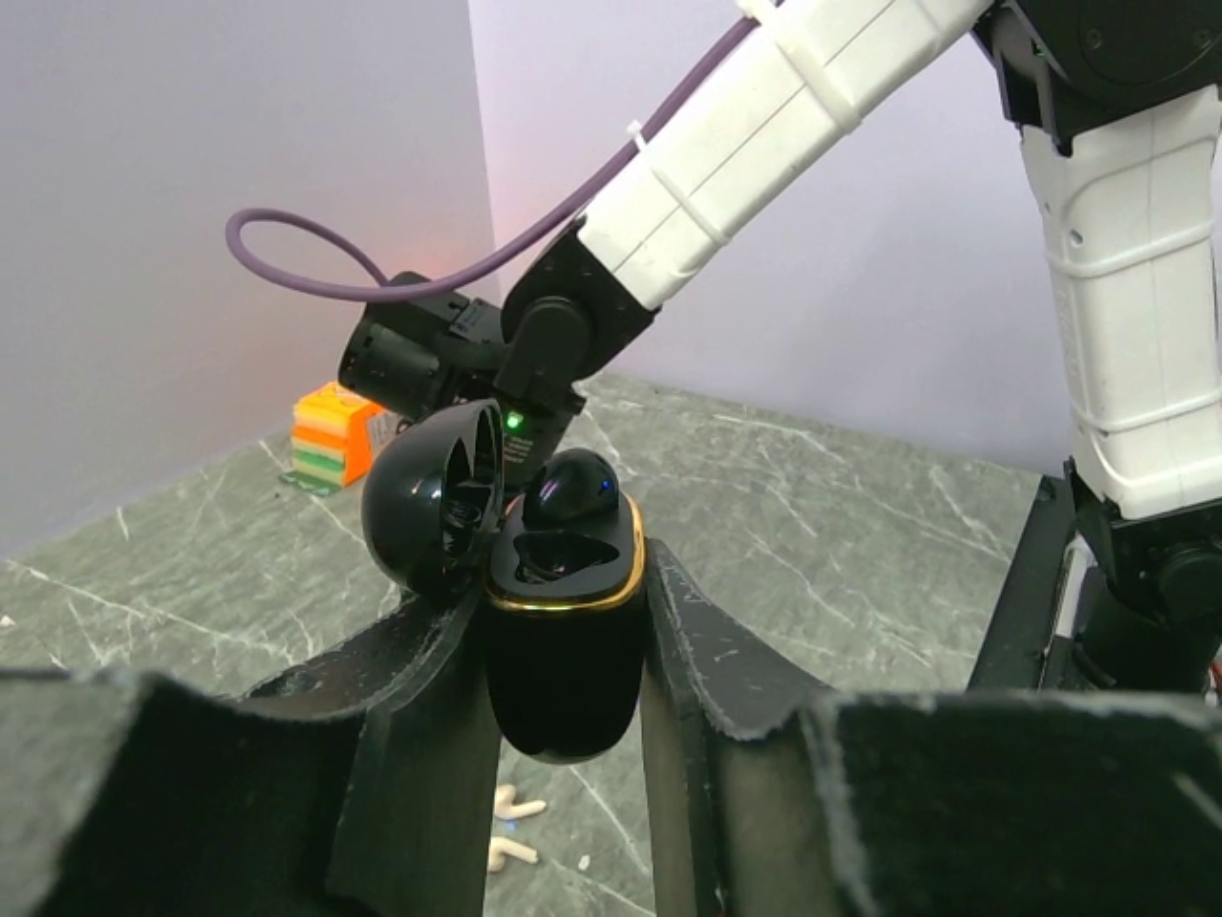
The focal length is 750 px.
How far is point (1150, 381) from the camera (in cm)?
34.3
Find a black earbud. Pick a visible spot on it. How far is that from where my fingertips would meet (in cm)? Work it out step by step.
Where the fingertips would meet: at (578, 552), depth ≈ 14.9 cm
Black earbud: at (575, 488), depth ≈ 12.5 cm
Ahead = object depth - fingertip depth = 12.5 - 14.9 = -2.4 cm
Right of the fingertips ≈ 0.0 cm
Down from the fingertips ≈ -1.4 cm
Straight-line distance = √(ahead² + right² + down²) = √((-2.4)² + 0.0² + (-1.4)²) = 2.8 cm
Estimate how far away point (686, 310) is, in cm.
85.8
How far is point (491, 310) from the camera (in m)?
0.41
